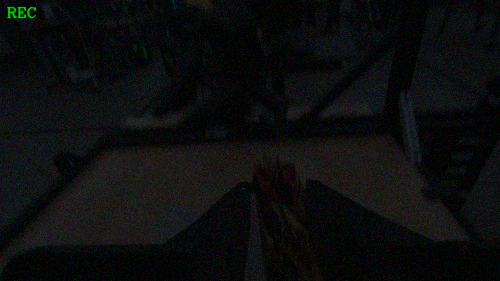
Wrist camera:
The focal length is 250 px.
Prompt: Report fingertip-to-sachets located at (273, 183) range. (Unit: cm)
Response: approximately 25.8cm

